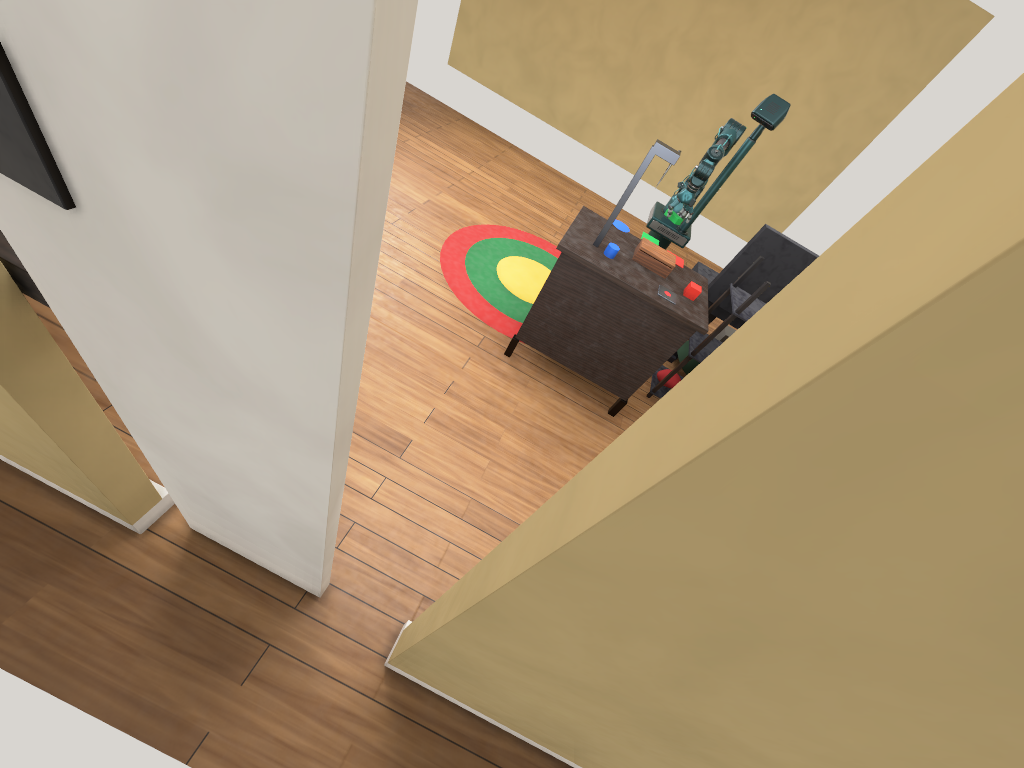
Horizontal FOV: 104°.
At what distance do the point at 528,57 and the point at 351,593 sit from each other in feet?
20.782

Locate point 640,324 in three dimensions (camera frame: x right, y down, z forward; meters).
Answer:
(0.649, -0.301, 2.014)

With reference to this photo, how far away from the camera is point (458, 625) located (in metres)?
0.699

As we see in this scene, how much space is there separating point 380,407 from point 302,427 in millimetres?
1354

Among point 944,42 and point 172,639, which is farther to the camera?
point 944,42

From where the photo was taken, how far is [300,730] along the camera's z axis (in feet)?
3.823

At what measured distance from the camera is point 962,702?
0.328m

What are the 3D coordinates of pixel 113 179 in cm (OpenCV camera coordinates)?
(-38.9, -19.9, 38.9)

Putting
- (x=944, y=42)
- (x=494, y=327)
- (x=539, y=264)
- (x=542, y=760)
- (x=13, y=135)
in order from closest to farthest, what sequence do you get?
(x=13, y=135) → (x=542, y=760) → (x=494, y=327) → (x=539, y=264) → (x=944, y=42)

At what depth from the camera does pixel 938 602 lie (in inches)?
10.38

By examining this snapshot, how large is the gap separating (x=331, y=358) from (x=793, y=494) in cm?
44.5

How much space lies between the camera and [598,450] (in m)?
2.256

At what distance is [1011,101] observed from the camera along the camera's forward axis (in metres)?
0.174

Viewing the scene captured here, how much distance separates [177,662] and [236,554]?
12.04 inches

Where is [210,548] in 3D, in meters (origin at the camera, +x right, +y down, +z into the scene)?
(-1.016, 0.555, 1.343)

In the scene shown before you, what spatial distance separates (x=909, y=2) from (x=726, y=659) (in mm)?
6475

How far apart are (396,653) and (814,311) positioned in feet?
4.467

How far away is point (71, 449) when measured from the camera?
0.904 metres

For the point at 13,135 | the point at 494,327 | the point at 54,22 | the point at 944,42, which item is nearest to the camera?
the point at 54,22

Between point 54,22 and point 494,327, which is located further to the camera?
point 494,327

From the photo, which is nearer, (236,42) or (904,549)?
(904,549)

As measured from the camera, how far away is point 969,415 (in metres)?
0.181

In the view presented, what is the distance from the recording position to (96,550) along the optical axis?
4.056 feet
